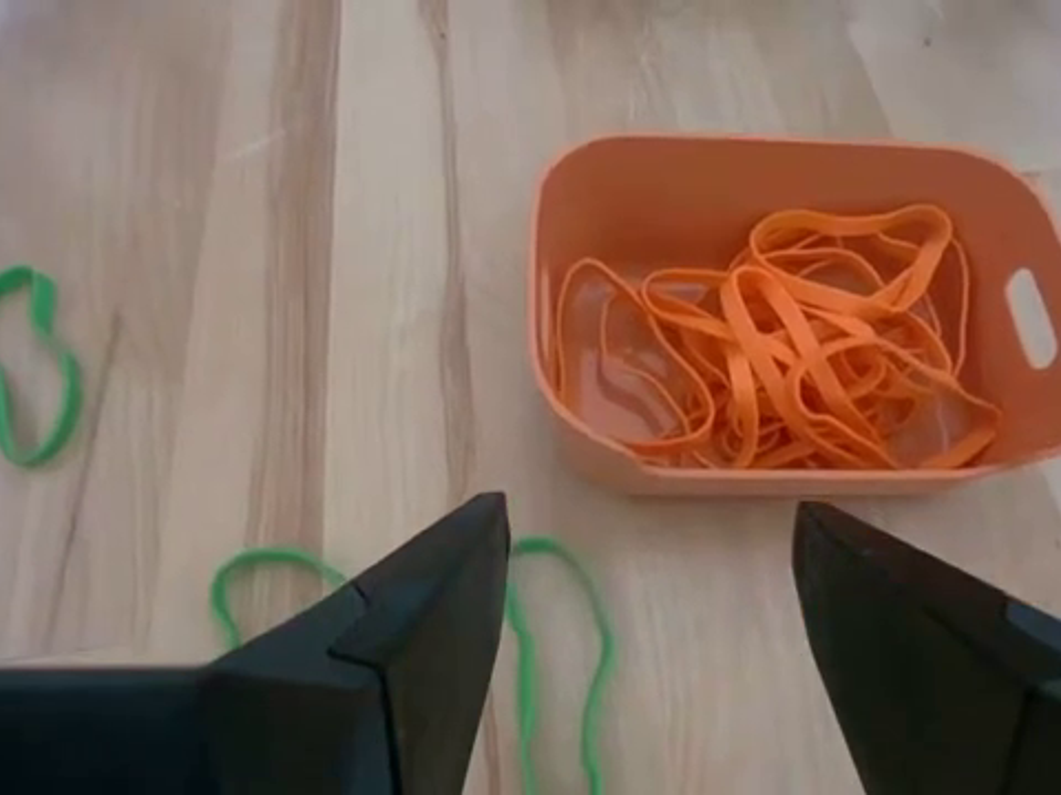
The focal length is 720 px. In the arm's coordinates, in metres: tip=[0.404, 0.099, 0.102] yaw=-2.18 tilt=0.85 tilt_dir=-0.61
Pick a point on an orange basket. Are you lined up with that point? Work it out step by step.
Orange basket: at (655, 202)
Going straight down, the gripper lands at: (628, 647)
Offset right in the image ≈ 0.009 m
Offset up in the image ≈ 0.131 m
Image right, in the arm's axes = (cos(yaw), sin(yaw)) = (cos(-2.18), sin(-2.18)) = (-0.572, -0.820)
Image up, in the arm's axes = (-sin(yaw), cos(yaw)) = (0.820, -0.572)
Move = offset right · image right + offset up · image up = 0.009 · (-0.572, -0.820) + 0.131 · (0.820, -0.572) = (0.102, -0.082) m
New position = tip + move = (0.404, 0.099) + (0.102, -0.082) = (0.506, 0.017) m
Length of the move = √(0.102² + (-0.082)²) = 0.131 m
Lined up (within 0.02 m)? 0.131 ≥ 0.02, so no
